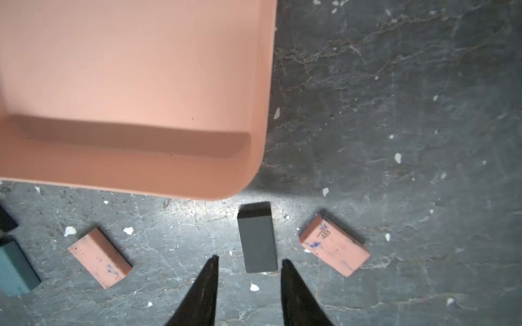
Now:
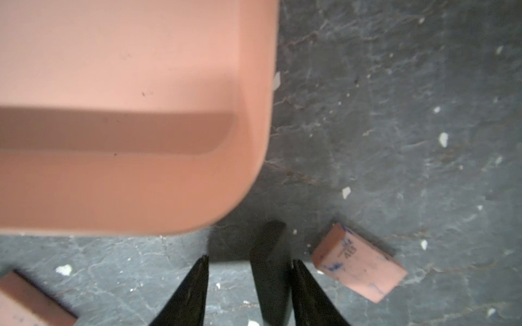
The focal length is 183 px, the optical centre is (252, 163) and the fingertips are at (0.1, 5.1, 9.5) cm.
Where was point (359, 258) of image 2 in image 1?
[332, 239]
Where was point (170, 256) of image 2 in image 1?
[199, 227]
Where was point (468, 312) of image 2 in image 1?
[429, 298]
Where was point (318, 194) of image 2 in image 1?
[305, 191]
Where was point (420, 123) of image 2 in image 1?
[379, 145]
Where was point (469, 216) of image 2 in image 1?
[423, 217]
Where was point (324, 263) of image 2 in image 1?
[306, 241]
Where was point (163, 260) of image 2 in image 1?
[194, 230]
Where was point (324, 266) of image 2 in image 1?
[306, 243]
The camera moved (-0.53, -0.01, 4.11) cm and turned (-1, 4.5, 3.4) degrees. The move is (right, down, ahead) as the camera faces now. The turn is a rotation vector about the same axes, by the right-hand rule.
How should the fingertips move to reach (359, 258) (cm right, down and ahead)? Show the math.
Same point in image 1: (332, 239)
Lens distortion: small
With the camera's turn undone = (332, 239) rotated by (1, -4.5, -3.4) degrees = (319, 229)
Disparity in x = 319 - 359 = -40 px
Pixels from centre = 319 - 252 = 67 px
Depth = (focal length * move right - pixels from centre * move ahead) / disparity = (183 * (-0.53) - 67 * 4.11) / (-40) = (-96.99 - 275.37) / (-40) = -372.36 / (-40) = 9.3 cm
Right of the camera: about 5.5 cm
Down from the camera: about 4.5 cm
Offset = (right, down, depth) - fingertips = (5.5, 4.5, 9.3) - (0.1, 5.1, 9.5) = (5.4, -0.6, -0.2) cm
If I closed now, would that point be between the fingertips? no
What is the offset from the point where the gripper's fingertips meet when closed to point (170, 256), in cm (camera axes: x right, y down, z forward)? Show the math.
Same point in image 1: (199, 227)
Lens distortion: small
With the camera's turn undone = (199, 227) rotated by (1, -4.5, -3.4) degrees = (187, 229)
Disparity in y = 229 - 256 = -27 px
Pixels from centre = 229 - 163 = 66 px
Depth = (focal length * move down - pixels from centre * move ahead) / disparity = (183 * (-0.01) - 66 * 4.11) / (-27) = (-1.83 - 271.26) / (-27) = -273.09 / (-27) = 10.1 cm
Right of the camera: about -4.5 cm
Down from the camera: about 4.8 cm
Offset = (right, down, depth) - fingertips = (-4.5, 4.8, 10.1) - (0.1, 5.1, 9.5) = (-4.6, -0.3, 0.6) cm
If I closed now, would that point be between the fingertips? maybe
